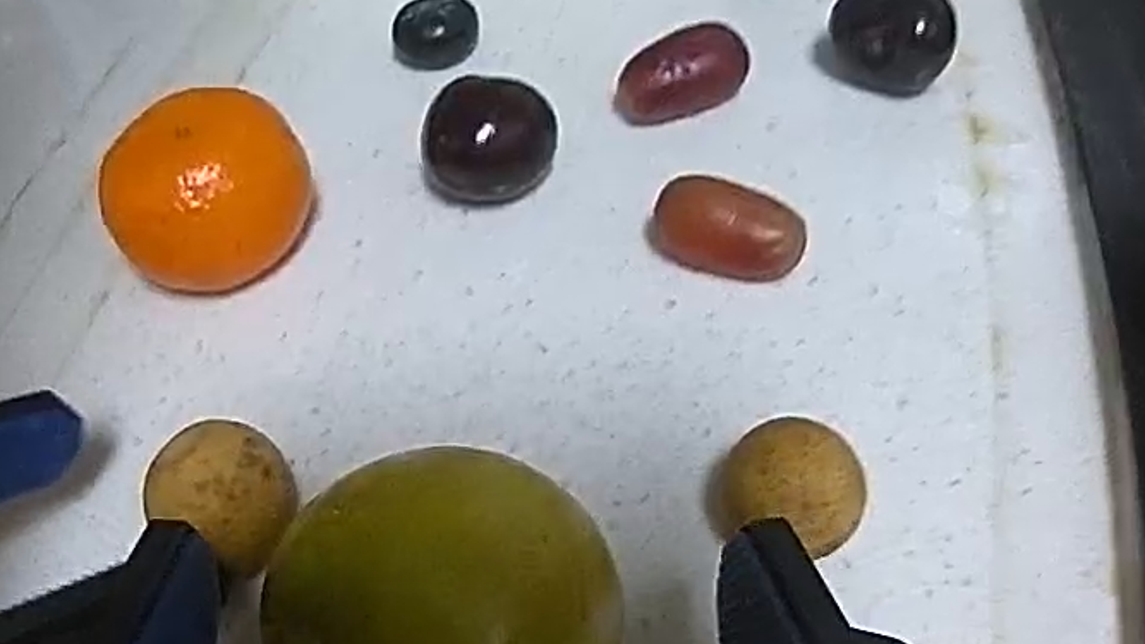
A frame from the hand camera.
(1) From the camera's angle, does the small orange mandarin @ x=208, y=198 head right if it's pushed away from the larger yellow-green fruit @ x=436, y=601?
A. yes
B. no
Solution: B
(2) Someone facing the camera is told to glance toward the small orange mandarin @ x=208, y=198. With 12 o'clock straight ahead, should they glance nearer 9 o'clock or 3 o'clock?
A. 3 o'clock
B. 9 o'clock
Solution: A
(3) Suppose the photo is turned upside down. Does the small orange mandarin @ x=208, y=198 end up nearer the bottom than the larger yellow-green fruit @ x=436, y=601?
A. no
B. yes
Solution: B
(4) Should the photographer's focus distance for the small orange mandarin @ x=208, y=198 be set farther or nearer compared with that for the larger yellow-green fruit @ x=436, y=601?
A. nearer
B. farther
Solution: B
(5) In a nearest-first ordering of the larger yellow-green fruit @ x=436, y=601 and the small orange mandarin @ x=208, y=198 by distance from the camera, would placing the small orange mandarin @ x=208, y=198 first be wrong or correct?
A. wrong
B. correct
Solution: A
